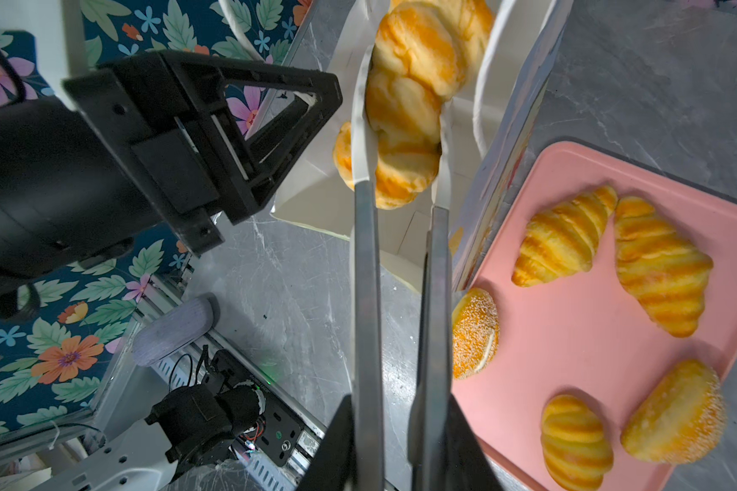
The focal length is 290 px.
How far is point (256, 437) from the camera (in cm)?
44.5
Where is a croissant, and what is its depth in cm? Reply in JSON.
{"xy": [565, 230], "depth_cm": 32.8}
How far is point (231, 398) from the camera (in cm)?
41.6
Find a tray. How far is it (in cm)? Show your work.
Location: (582, 344)
Opposite edges: (520, 480), (678, 182)
Span in pixels = √((678 - 520)² + (480 - 182)²) = 337 px
Actual span ≈ 38.4 cm
Distance = focal length · actual span / span in pixels = 290 · 38.4 / 337 = 33.0 cm
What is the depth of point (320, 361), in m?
0.447
